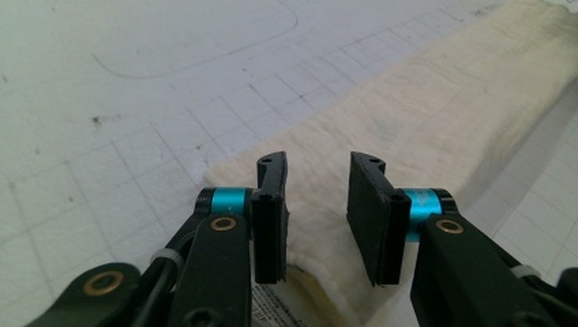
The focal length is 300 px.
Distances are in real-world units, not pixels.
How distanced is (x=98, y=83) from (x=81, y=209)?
0.256 ft

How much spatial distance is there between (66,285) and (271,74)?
0.479 feet

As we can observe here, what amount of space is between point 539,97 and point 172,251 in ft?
0.802

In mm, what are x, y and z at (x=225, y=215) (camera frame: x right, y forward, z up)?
(-16, 73, -13)

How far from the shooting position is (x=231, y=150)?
14.7 centimetres

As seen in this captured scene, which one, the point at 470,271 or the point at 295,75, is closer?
the point at 470,271

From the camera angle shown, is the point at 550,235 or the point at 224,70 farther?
the point at 224,70

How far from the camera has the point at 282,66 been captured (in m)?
0.193

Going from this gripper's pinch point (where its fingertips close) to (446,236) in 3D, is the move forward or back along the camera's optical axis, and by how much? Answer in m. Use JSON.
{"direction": "back", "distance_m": 0.048}

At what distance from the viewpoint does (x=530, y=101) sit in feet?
0.638

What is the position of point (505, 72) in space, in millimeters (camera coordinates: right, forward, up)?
(157, 214, 66)

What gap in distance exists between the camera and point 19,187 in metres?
0.121

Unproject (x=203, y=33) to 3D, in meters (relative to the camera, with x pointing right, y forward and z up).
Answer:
(-0.059, 0.203, 0.090)

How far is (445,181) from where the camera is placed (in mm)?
128

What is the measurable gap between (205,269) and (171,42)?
0.180 metres

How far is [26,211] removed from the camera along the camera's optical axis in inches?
4.54

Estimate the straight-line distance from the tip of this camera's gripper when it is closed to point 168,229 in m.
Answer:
0.062

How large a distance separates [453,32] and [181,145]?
0.245 meters

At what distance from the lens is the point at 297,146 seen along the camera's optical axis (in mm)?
146

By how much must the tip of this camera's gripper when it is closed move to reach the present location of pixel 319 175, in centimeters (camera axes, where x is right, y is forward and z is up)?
(0.3, 1.3, 0.3)

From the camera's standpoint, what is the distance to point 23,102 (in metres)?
0.147

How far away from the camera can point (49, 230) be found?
112 mm

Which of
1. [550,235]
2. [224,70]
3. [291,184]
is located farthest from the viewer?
[224,70]

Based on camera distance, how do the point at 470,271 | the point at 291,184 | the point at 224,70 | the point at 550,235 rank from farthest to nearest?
the point at 224,70 → the point at 550,235 → the point at 291,184 → the point at 470,271

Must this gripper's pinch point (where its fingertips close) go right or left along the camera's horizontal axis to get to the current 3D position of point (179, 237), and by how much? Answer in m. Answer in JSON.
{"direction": "left", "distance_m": 0.037}

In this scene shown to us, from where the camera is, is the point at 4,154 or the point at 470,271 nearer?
the point at 470,271
